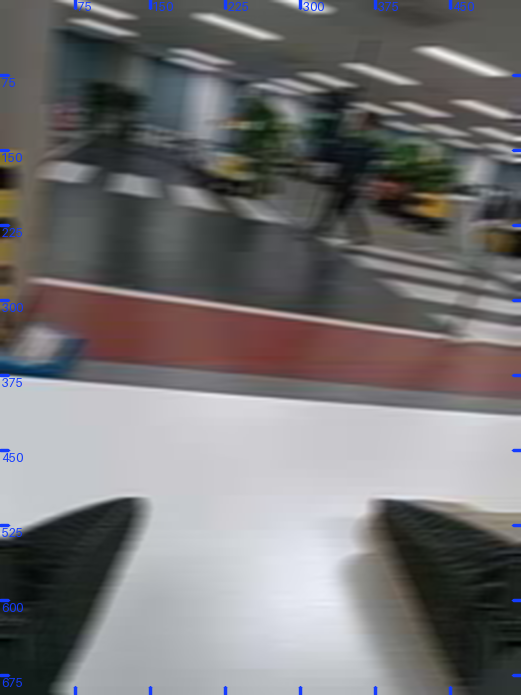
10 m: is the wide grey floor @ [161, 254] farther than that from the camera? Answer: No.
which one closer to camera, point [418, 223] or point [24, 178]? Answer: Point [24, 178].
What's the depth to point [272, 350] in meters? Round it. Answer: 2.8 m.
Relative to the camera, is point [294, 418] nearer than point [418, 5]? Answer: Yes.
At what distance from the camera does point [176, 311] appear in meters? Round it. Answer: 3.0 m.
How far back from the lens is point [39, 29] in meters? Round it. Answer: 1.8 m.
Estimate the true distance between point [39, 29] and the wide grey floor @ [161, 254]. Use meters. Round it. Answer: 2.2 m.
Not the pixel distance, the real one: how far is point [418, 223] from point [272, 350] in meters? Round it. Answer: 7.5 m.
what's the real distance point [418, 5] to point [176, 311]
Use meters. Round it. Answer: 4.2 m.
